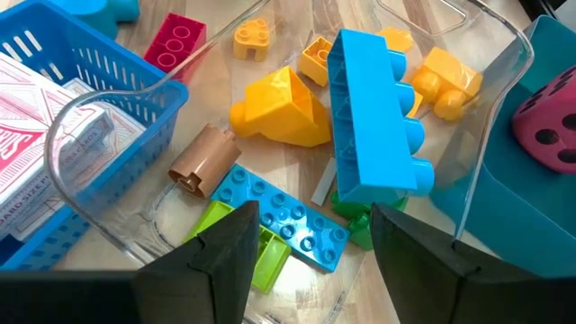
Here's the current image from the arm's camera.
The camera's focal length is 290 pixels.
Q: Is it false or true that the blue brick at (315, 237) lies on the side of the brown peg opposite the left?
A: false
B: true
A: B
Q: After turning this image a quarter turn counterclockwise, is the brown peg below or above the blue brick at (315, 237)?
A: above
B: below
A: B
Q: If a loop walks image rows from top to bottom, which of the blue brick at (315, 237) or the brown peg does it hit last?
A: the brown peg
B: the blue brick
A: B
